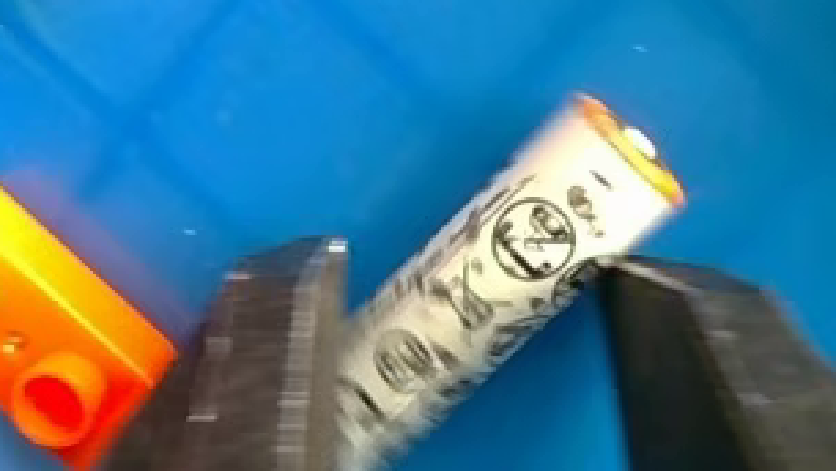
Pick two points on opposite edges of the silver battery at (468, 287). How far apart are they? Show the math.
Actual size ≈ 1.5 cm
Opposite edges: (428, 243), (520, 344)
Apparent size = √((520 - 428)² + (344 - 243)²) = 137 px
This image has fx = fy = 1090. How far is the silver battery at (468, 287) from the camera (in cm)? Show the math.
Depth = focal length · actual size / apparent size = 1090 · 1.5 / 137 = 11.9 cm
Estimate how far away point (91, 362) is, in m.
0.122
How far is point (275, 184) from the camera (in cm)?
12.5
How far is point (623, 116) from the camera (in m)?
0.118
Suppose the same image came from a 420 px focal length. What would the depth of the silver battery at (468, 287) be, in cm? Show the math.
Depth = focal length · actual size / apparent size = 420 · 1.5 / 137 = 4.6 cm
